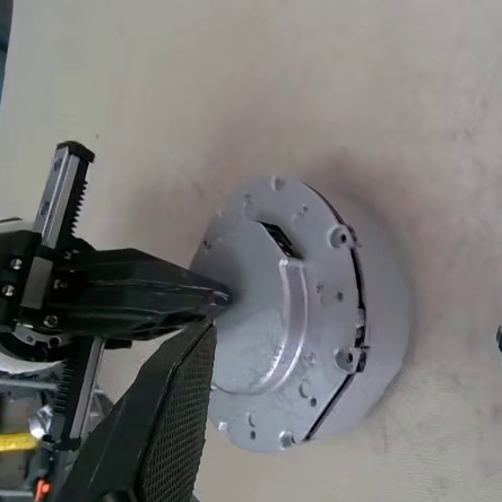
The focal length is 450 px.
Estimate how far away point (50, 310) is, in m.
0.16
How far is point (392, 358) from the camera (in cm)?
14.5
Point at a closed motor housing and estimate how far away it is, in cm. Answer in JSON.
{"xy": [308, 317], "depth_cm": 14.1}
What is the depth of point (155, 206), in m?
0.28
